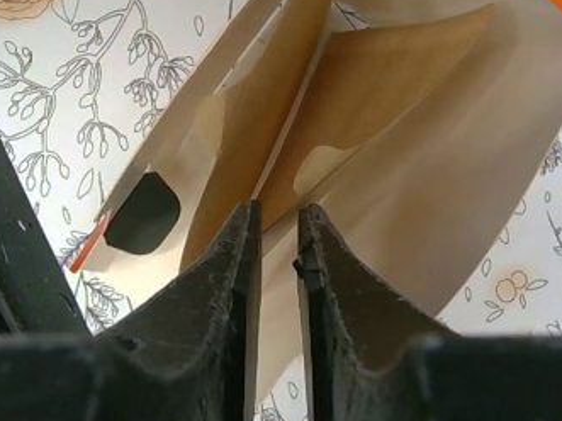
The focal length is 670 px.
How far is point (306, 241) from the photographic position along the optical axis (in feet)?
0.401

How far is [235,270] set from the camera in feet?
0.345

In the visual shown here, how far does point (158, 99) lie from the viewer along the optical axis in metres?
0.237

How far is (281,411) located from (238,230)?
0.144 metres

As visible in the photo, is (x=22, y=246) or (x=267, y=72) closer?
(x=267, y=72)

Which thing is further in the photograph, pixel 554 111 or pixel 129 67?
pixel 129 67

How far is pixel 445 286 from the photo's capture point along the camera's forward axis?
0.439 ft

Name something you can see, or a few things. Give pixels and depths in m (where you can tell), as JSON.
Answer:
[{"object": "brown coffee filter", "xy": [401, 95], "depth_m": 0.140}, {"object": "open paper bag", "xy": [231, 72]}]

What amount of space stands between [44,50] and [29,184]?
0.048 meters

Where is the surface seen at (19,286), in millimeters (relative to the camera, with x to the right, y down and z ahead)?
(-95, 27, 246)

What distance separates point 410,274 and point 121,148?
13.3 centimetres

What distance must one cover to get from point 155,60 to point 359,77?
105 millimetres

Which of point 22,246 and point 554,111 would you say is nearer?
point 554,111

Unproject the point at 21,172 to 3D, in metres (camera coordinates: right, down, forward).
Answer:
(-0.092, -0.014, 0.236)

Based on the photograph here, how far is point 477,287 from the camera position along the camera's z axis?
25.3cm

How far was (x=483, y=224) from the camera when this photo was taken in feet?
0.423

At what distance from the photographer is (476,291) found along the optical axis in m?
0.254

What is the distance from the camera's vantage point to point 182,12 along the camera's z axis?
0.233m
